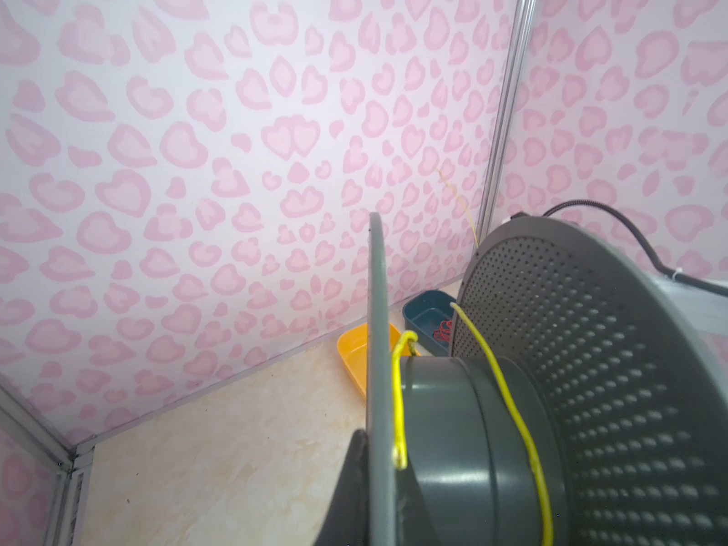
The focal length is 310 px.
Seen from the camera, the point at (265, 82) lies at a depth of 567 mm.
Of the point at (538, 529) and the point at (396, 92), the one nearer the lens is the point at (538, 529).
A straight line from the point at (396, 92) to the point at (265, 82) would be 291 mm long.
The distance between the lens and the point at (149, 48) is 475 mm.
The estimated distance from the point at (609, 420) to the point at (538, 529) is 37 mm.
